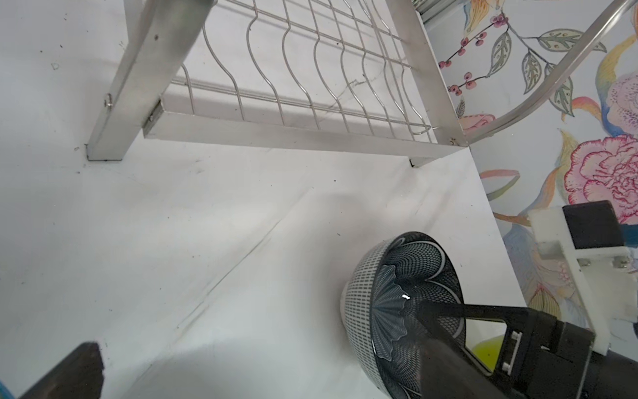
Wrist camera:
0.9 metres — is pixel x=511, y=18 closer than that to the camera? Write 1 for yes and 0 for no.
1
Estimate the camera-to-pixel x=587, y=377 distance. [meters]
about 0.235 metres
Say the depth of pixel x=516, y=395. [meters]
about 0.239 metres
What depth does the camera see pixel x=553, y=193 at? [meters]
about 0.617 metres
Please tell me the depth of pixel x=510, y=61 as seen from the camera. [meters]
about 0.651 metres
